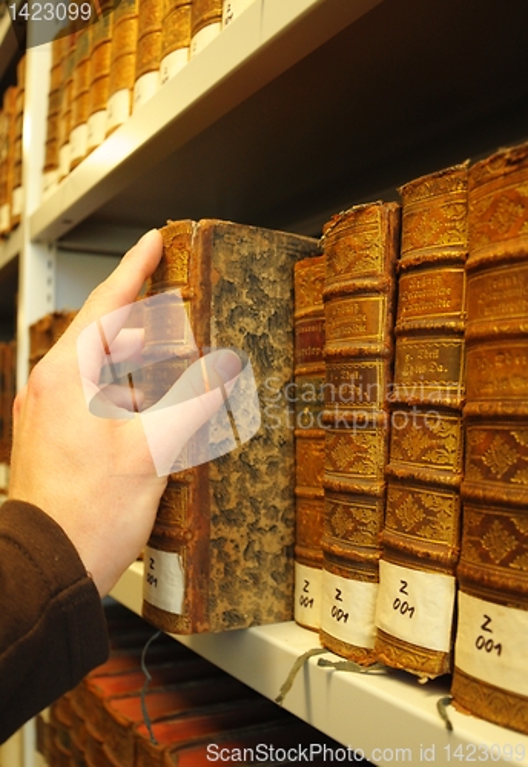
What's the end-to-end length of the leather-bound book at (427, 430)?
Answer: approximately 20.6 cm
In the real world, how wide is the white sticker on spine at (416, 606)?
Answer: approximately 3.5 cm
